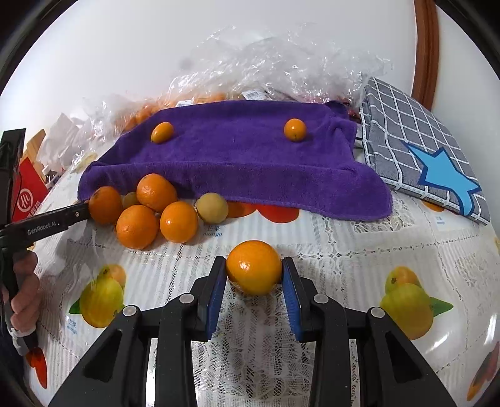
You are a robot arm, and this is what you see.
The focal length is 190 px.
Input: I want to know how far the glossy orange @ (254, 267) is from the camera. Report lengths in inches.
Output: That's 4.1 inches.
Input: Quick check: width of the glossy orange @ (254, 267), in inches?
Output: Approximately 1.3 inches.
